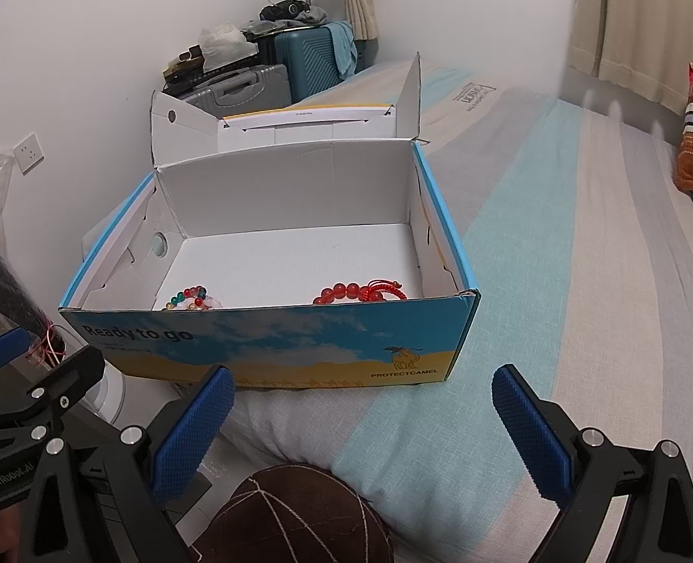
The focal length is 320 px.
[request] what depth is the spot at pixel 235,222 at
Report lengths in centimeters. Round it.
[reply] roughly 42 centimeters
[request] Quick one: depth of the spot at pixel 388,314, in centimeters? Round it.
[reply] roughly 19 centimeters
[request] Please determine how far apart the spot at pixel 388,314 and the spot at pixel 554,143 are. Report lengths in centimeters. Round it.
[reply] roughly 77 centimeters
[request] How far from the camera would you say the spot at pixel 579,339 is, in centimeters? Round it.
[reply] roughly 27 centimeters
[request] Estimate how far from the lens the spot at pixel 140,404 is. Report lengths in centimeters. Round it.
[reply] roughly 82 centimeters
[request] Length of the straight line joining the spot at pixel 579,339 and the spot at pixel 416,479, in centimeters? Round it.
[reply] roughly 22 centimeters
[request] How far away does the spot at pixel 187,347 sit from the point where this was shot, in centimeters? Round it.
[reply] roughly 22 centimeters
